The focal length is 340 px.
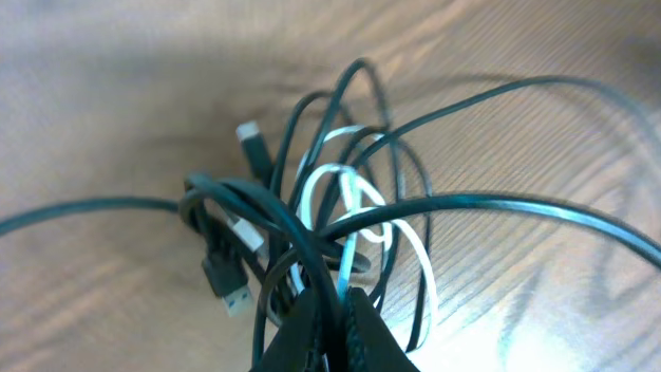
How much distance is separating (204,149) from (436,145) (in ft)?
0.58

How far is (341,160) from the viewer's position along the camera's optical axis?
26.0 centimetres

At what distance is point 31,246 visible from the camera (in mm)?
244

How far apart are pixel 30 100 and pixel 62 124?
0.03 m

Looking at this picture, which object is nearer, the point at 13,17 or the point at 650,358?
the point at 650,358

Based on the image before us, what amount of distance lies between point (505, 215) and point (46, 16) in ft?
1.32

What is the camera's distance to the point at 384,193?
0.837 ft

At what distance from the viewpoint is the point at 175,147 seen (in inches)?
10.28

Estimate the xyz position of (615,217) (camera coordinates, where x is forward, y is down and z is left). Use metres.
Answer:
(0.253, 0.023, -0.213)

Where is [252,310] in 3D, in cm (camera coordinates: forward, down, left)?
(23.7, 8.6, 5.4)

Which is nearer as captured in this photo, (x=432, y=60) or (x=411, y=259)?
(x=411, y=259)

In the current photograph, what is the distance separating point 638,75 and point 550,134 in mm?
96

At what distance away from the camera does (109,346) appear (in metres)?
0.23

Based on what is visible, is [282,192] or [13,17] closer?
[282,192]

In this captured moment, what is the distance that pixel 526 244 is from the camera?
0.25m

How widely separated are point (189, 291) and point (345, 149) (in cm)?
15.1

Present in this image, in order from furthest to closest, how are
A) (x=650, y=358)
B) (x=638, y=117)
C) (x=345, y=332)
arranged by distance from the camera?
(x=638, y=117), (x=650, y=358), (x=345, y=332)

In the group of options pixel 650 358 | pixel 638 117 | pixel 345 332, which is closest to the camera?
pixel 345 332

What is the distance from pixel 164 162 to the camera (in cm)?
25.9

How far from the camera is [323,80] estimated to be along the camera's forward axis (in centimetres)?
27.4

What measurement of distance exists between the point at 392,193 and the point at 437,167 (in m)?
0.04

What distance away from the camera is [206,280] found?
0.24m

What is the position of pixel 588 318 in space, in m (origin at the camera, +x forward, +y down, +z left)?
(0.237, 0.093, -0.181)
